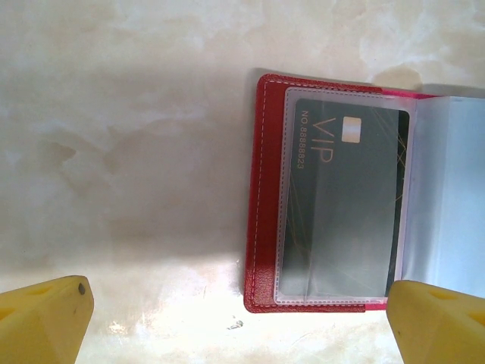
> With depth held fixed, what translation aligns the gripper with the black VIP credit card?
right: 4.7 cm, up: 1.4 cm
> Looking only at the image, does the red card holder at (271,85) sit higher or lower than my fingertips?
higher
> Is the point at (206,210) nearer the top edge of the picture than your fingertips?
yes
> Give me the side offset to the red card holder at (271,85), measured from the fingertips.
right: 1.3 cm
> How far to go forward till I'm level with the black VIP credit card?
4.9 cm
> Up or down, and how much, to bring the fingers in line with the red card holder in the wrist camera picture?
up: 5.4 cm
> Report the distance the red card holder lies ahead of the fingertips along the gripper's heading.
6.6 cm
